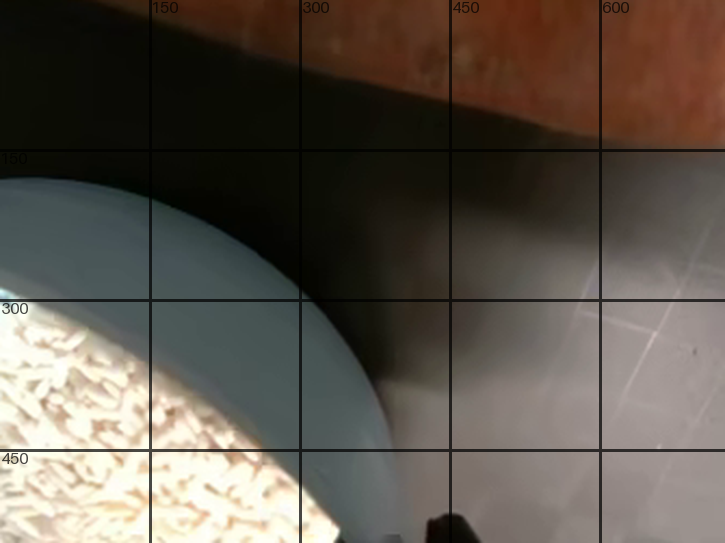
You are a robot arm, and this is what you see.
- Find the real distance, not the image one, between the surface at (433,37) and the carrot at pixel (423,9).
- approx. 0.1in
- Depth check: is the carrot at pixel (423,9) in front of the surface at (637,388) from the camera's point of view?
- yes
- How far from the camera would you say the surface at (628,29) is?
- approx. 2.6in
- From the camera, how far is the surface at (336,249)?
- approx. 4.2in
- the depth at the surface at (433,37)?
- approx. 2.8in
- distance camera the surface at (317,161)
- approx. 4.0in
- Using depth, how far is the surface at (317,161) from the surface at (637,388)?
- approx. 2.4in
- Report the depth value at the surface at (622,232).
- approx. 3.9in
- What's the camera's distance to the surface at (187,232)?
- approx. 4.0in
